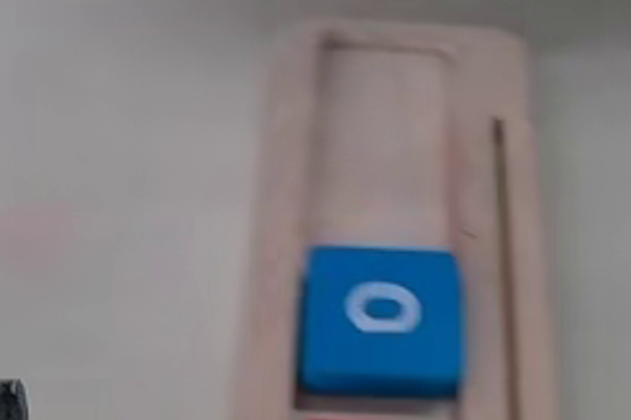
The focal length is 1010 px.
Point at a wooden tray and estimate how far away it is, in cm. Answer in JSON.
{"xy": [398, 139], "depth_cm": 22.5}
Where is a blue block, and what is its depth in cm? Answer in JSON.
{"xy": [383, 323], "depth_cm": 19.4}
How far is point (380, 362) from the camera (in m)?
0.19
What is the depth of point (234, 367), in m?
0.19
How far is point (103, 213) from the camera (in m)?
0.21
